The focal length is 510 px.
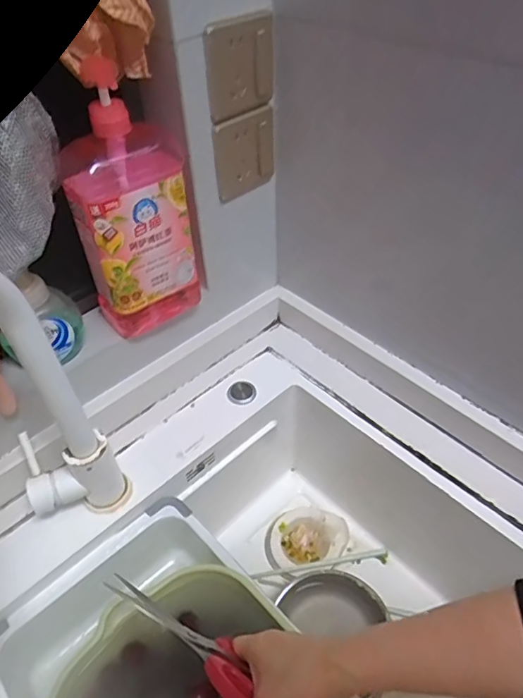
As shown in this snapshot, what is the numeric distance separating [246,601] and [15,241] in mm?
423

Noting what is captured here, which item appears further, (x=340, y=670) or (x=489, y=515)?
(x=489, y=515)

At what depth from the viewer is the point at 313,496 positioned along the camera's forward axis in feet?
2.646

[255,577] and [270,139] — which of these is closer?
[270,139]

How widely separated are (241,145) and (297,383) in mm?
315

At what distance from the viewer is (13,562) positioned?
536 mm

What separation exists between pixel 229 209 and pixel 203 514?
0.468 metres

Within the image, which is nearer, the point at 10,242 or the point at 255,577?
the point at 10,242

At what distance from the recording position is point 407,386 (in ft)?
2.105

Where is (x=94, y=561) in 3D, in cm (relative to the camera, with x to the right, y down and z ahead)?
(-18.7, 23.7, 56.7)

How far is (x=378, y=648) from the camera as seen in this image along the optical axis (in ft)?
1.159

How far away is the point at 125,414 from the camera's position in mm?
664

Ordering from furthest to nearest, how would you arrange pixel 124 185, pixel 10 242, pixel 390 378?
pixel 390 378, pixel 124 185, pixel 10 242

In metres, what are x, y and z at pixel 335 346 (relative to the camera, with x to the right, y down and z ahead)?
(0.104, -0.003, 0.708)

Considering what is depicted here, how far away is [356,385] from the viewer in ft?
2.342

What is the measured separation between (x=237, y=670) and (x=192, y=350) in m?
0.408

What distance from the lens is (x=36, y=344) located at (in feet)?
1.350

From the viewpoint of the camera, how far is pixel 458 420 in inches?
23.67

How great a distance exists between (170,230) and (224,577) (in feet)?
1.231

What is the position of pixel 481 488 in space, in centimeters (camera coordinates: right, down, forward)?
(26.9, 17.1, 62.0)

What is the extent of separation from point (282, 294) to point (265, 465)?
0.286 metres

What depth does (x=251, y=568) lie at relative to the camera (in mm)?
740

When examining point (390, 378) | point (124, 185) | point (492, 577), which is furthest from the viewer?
point (390, 378)
